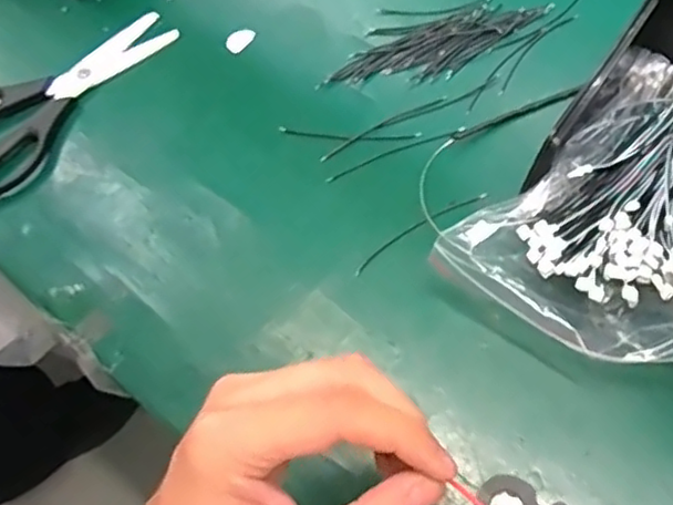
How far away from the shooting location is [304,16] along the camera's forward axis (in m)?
0.53

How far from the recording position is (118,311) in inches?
17.45

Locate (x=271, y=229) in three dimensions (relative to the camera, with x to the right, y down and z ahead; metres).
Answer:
(-0.039, -0.016, 0.452)

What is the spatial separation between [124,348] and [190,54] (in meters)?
0.24

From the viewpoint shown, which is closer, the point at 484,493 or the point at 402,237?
the point at 484,493

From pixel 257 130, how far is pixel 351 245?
0.12 m

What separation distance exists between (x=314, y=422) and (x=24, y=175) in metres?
0.35

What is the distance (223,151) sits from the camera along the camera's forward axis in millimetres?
490

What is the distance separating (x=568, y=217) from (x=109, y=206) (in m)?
0.30

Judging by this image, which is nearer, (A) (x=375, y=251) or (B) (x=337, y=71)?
(A) (x=375, y=251)

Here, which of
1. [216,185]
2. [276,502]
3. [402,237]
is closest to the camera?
[276,502]

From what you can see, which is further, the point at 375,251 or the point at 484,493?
the point at 375,251

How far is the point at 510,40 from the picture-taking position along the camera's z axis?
1.598ft

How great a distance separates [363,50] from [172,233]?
193 mm

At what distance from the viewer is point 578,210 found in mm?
353

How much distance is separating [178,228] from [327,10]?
20.9 centimetres

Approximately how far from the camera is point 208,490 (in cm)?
25.4

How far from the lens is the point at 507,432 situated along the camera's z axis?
0.37 metres

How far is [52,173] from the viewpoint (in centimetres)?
50.5

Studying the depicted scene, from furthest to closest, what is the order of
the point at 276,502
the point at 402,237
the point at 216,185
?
the point at 216,185 → the point at 402,237 → the point at 276,502

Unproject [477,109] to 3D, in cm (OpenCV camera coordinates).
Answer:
(10.0, -10.1, 46.8)

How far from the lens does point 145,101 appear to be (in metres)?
0.53

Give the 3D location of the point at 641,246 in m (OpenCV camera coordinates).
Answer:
(0.153, -0.003, 0.328)
